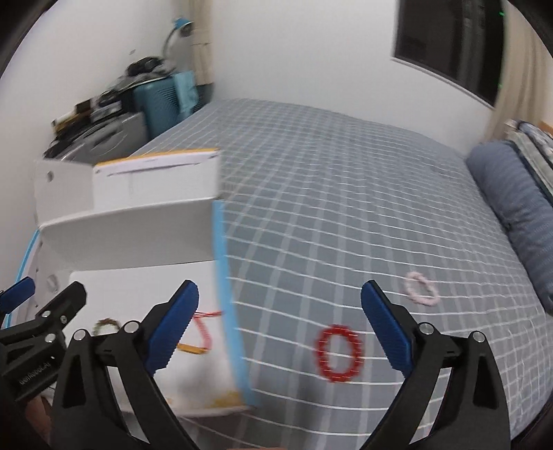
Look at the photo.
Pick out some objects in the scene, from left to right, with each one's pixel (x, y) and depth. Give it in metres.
blue plastic basket: [158, 100]; 0.704 m
light blue cloth: [187, 96]; 0.850 m
red cord bracelet: [197, 317]; 0.251 m
red beaded bracelet: [326, 371]; 0.213 m

